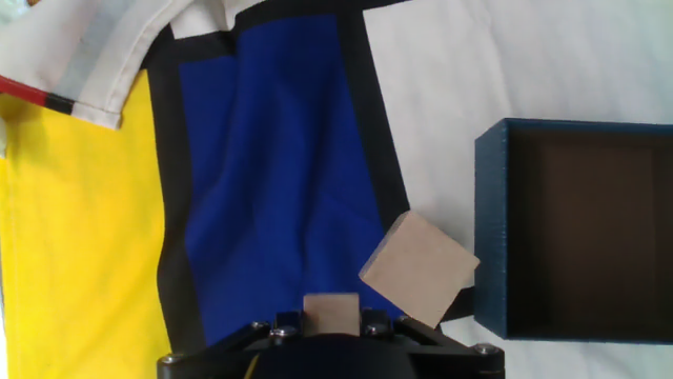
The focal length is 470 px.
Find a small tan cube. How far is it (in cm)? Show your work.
Location: (419, 267)
Opposite edges: (382, 242), (455, 295)
Span in the image = √((455 − 382)² + (295 − 242)²) = 90 px
Actual span ≈ 6.1 cm
Distance from the camera = focal length × actual span ÷ span in the image = 470 × 6.1 ÷ 90 = 31.9 cm
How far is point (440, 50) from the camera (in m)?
0.405
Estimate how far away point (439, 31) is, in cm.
40.7
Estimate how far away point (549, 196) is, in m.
0.389
